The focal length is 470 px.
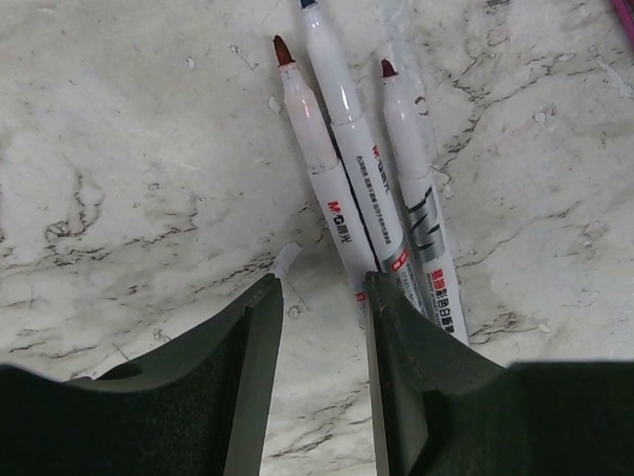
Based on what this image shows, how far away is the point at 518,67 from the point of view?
0.123 m

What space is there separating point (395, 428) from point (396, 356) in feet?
0.039

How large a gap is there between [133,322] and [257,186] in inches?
2.75

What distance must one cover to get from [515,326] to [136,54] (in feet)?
0.516

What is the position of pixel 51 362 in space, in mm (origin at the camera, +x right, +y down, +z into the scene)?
(-97, 45, 177)

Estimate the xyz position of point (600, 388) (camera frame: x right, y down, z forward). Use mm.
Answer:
(20, 11, 33)

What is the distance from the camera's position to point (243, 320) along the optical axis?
10.3cm

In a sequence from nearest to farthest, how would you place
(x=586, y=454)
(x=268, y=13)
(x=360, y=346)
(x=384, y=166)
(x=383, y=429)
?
(x=586, y=454)
(x=383, y=429)
(x=268, y=13)
(x=384, y=166)
(x=360, y=346)

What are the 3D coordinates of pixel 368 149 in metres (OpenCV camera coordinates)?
(0.014, -0.024, 0.126)

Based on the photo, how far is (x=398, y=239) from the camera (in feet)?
0.466

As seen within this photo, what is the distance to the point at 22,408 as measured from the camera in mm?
34

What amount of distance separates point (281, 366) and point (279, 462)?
0.211 feet

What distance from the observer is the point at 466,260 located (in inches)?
6.24

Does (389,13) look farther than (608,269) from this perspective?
No

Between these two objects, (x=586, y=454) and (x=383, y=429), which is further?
(x=383, y=429)

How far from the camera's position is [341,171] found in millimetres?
130

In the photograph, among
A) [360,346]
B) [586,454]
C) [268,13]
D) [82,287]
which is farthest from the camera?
[360,346]

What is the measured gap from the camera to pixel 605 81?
0.125 m

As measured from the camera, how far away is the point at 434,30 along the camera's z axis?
117 millimetres

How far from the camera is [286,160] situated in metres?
0.136

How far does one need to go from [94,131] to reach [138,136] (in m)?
0.012

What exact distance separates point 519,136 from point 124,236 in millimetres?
123

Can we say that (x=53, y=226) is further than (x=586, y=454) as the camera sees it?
Yes
